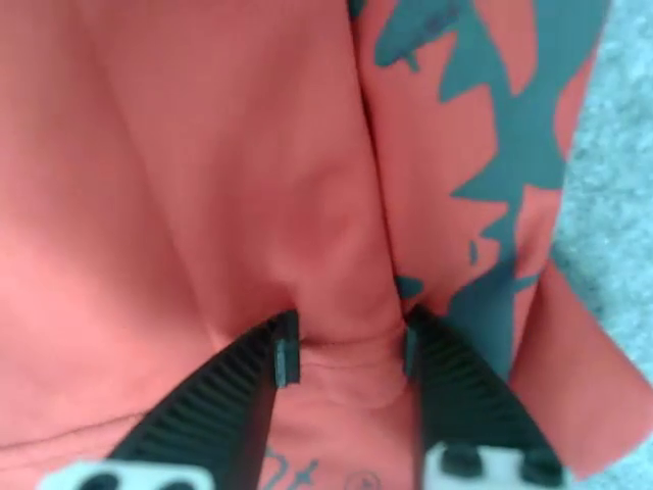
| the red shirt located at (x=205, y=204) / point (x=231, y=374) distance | 3.9cm. |
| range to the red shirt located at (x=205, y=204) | 10.8cm. |
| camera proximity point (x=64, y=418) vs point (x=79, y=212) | Point (x=79, y=212). |
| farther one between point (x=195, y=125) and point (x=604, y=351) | Point (x=604, y=351). |
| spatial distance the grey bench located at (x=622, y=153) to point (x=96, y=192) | 12.6cm. |
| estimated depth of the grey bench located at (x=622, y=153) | 11.4cm. |
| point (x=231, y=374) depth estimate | 10.1cm. |
